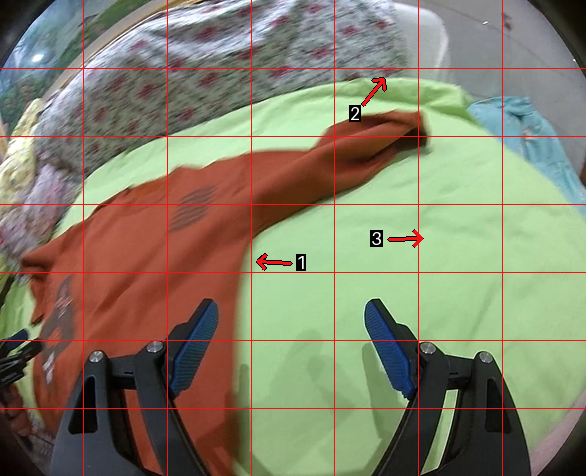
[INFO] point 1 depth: 21.7 cm.
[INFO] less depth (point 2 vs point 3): Point 3.
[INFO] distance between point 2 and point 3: 46.4 cm.
